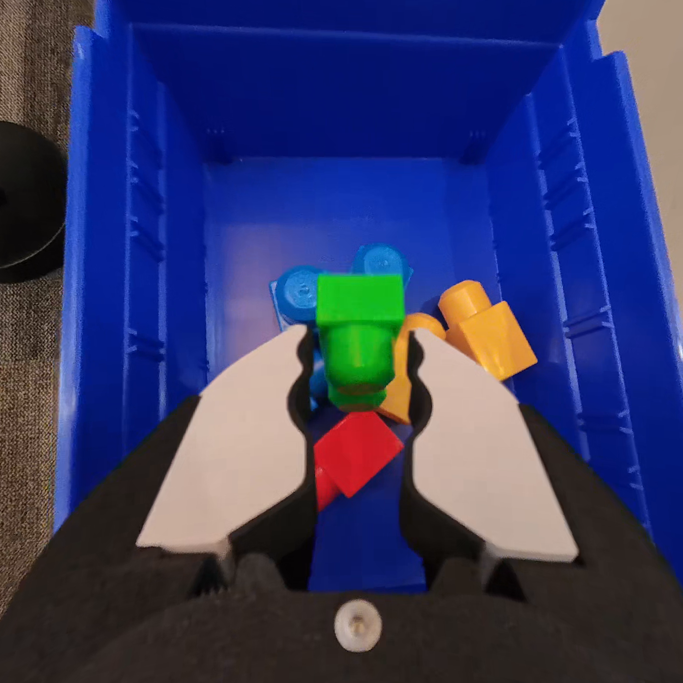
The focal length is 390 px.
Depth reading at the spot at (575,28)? Approx. 18.2 cm
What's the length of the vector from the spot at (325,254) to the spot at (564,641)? Approx. 22.1 cm
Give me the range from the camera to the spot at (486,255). Approx. 24.9 cm
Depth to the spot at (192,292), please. Approx. 21.4 cm
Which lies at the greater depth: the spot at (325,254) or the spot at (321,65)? The spot at (325,254)
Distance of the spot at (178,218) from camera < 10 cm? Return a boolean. False
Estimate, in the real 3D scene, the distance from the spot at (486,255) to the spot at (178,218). Approx. 18.3 cm
